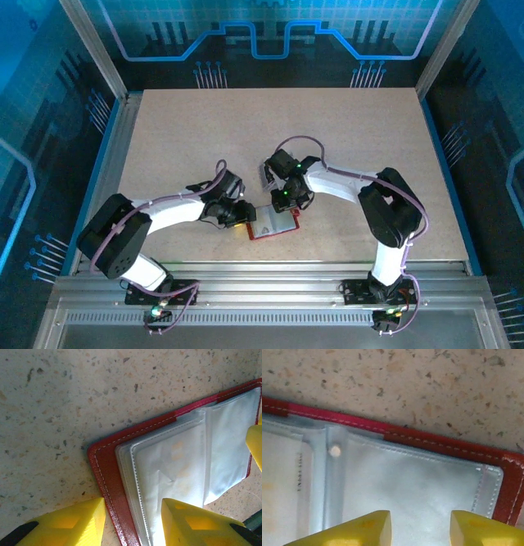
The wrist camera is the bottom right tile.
Operator: how far forward along the gripper's axis is the silvery sleeve at [415, 484] relative to the finger tips
Report lengths in m. Number only.
Robot: 0.015
Operator: what correction lines the end effector up with the silvery sleeve at [415, 484]? horizontal and vertical
Report lengths in m.
Robot: left by 0.002, up by 0.006
